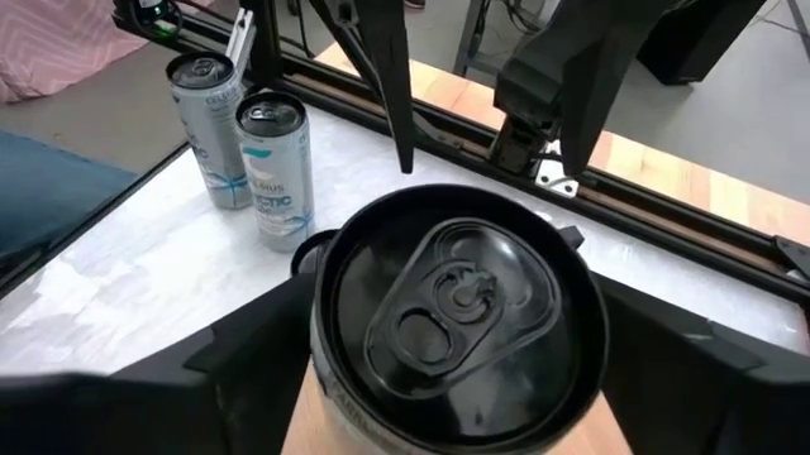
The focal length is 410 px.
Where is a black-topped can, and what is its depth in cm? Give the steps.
Position in the image: (460, 317)
Opposite edges: (313, 319), (605, 319)
Size in pixels = 605 − 313 = 292 px
Real size ≈ 6.3 cm
Distance from the camera = focal length × real size ÷ size in pixels = 410 × 6.3 ÷ 292 = 8.8 cm
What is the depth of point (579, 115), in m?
0.162
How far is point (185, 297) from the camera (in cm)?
38.5
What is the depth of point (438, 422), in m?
0.078
